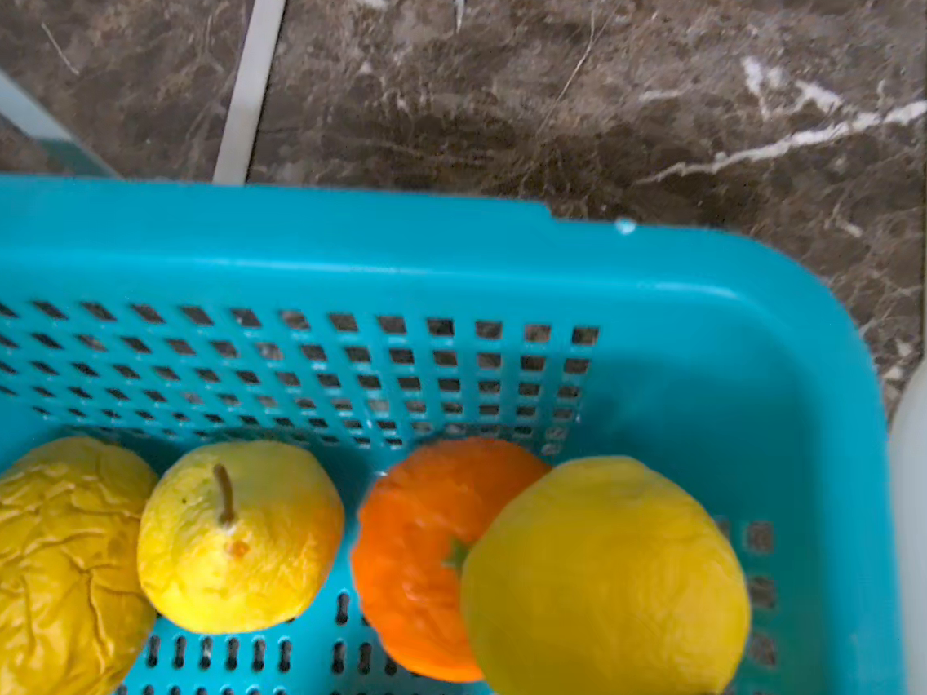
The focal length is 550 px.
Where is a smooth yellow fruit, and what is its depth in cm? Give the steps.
Pixel: (607, 608)
Edge pixels: (498, 692), (711, 519)
Size in pixels = √((711 − 498)² + (692 − 519)²) = 274 px
True size ≈ 4.9 cm
Distance = focal length × true size / size in pixels = 550 × 4.9 / 274 = 9.8 cm
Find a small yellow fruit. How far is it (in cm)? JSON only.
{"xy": [242, 516], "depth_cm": 13.8}
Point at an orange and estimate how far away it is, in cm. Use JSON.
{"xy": [428, 513], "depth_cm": 14.2}
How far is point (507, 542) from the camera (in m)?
0.103
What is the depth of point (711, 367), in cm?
11.8
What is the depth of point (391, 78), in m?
0.226
